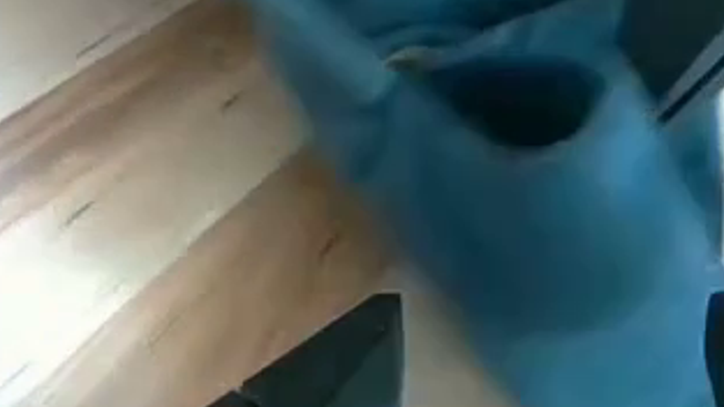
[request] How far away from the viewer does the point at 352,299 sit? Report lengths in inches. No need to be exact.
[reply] 8 inches.
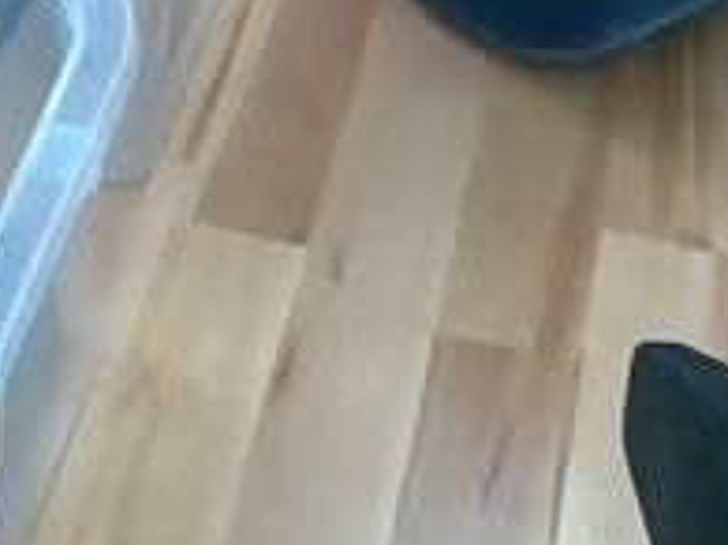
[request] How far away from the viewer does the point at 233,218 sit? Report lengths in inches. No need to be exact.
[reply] 16 inches.
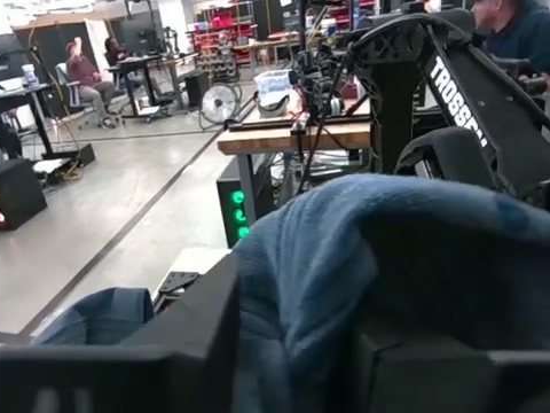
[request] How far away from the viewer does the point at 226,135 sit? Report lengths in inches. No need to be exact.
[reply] 67 inches.
